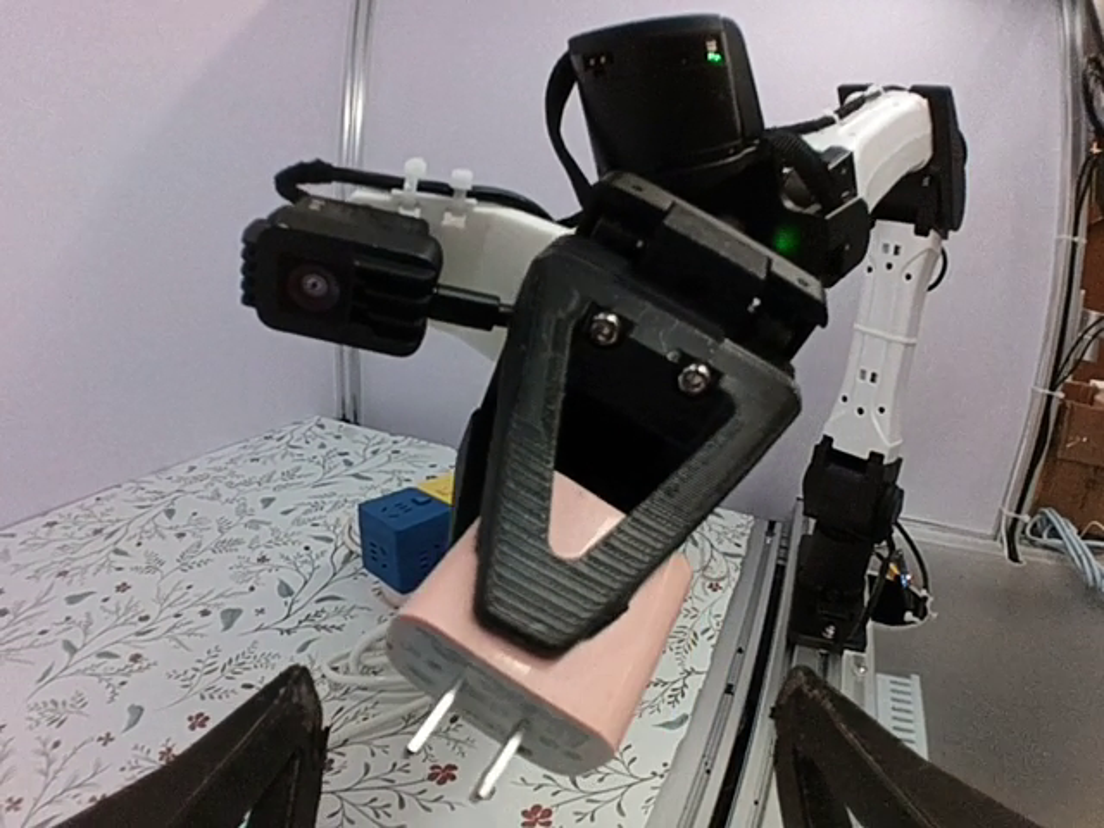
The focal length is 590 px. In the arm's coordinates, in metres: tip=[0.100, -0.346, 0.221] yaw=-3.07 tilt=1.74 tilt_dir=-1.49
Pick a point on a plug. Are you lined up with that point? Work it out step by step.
Plug: pixel (552, 673)
Spot straight below the gripper: (548, 708)
Offset right in the picture ≈ -0.001 m
Offset up in the picture ≈ -0.007 m, ignoring height (the point only appears above the landing spot because of the viewpoint)
Picture right, in the arm's axes = (cos(yaw), sin(yaw)) = (cos(-3.07), sin(-3.07)) = (-0.997, -0.072)
Picture up, in the arm's axes = (-sin(yaw), cos(yaw)) = (0.072, -0.997)
Move = offset right × picture right + offset up × picture up = -0.001 × (-0.997, -0.072) + (-0.007) × (0.072, -0.997) = (0.000, 0.007) m
Target = tip + move = (0.100, -0.346) + (0.000, 0.007) = (0.100, -0.339) m
Distance to move = √(0.000² + 0.007²) = 0.007 m
Lined up (within 0.02 m)? 0.007 < 0.02, so yes
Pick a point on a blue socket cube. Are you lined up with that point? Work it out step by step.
Blue socket cube: pixel (407, 539)
Spot straight below the gripper: (548, 708)
Offset right in the picture ≈ -0.095 m
Offset up in the picture ≈ 0.313 m
Picture right, in the arm's axes = (cos(yaw), sin(yaw)) = (cos(-3.07), sin(-3.07)) = (-0.997, -0.072)
Picture up, in the arm's axes = (-sin(yaw), cos(yaw)) = (0.072, -0.997)
Move = offset right × picture right + offset up × picture up = -0.095 × (-0.997, -0.072) + 0.313 × (0.072, -0.997) = (0.117, -0.305) m
Target = tip + move = (0.100, -0.346) + (0.117, -0.305) = (0.217, -0.651) m
Distance to move = √(0.117² + (-0.305)²) = 0.327 m
Lined up (within 0.02 m)? 0.327 ≥ 0.02, so no
